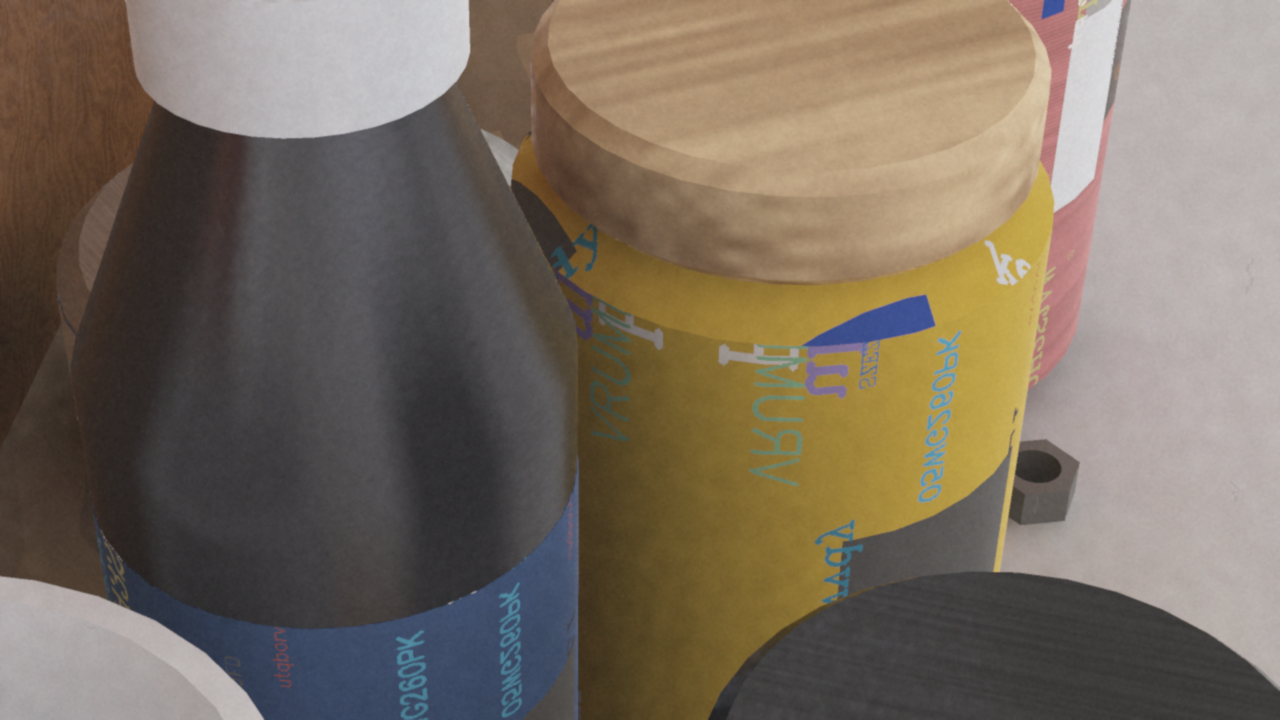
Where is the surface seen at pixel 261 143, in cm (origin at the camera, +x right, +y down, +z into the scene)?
(-3.3, -1.9, 19.9)

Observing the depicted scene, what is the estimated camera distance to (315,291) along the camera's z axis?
0.203 m

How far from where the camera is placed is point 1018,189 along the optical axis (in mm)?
263

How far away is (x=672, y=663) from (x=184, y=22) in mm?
124

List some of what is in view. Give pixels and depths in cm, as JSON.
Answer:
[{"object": "jar", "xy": [782, 309], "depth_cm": 25.6}]

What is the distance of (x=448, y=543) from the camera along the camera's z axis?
0.216 metres

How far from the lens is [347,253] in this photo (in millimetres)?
203

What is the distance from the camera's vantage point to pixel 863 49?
26.7cm

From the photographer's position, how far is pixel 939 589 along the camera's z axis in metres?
0.211

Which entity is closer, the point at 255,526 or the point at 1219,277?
the point at 255,526

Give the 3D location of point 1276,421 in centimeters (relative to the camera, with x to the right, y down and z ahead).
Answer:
(10.8, 1.0, 39.1)

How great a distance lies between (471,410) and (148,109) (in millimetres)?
258

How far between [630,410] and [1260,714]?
0.297 feet

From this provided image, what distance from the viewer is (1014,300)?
0.267 m

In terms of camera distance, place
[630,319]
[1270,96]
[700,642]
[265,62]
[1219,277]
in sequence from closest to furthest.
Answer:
[265,62], [630,319], [700,642], [1219,277], [1270,96]

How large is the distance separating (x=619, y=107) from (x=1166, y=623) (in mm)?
86

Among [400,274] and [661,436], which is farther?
[661,436]

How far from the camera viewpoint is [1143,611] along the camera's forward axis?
0.210m
